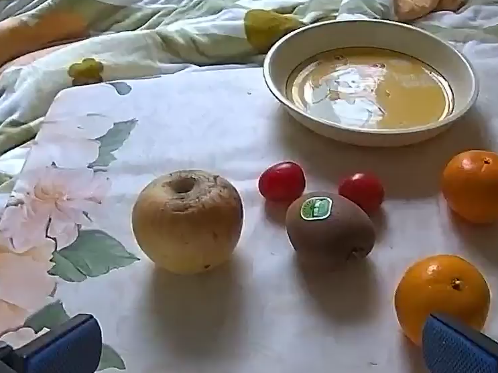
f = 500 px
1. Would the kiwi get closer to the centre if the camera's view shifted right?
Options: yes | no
yes
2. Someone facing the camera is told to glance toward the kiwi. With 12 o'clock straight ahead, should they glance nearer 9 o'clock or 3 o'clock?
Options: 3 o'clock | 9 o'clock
9 o'clock
